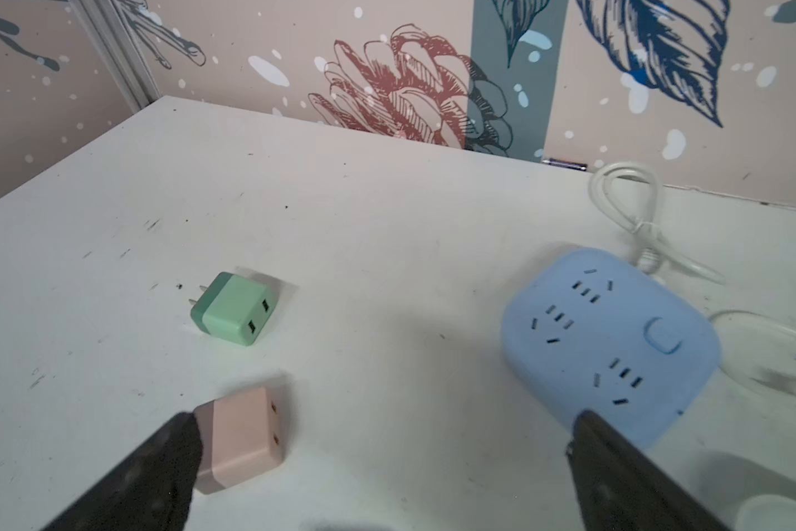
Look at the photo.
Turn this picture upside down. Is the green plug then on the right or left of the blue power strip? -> right
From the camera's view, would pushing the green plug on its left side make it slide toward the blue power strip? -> yes
